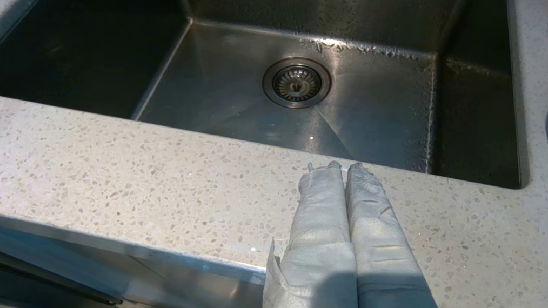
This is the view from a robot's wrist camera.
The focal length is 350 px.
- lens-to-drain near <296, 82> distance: 599 millimeters
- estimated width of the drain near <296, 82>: 115 millimeters
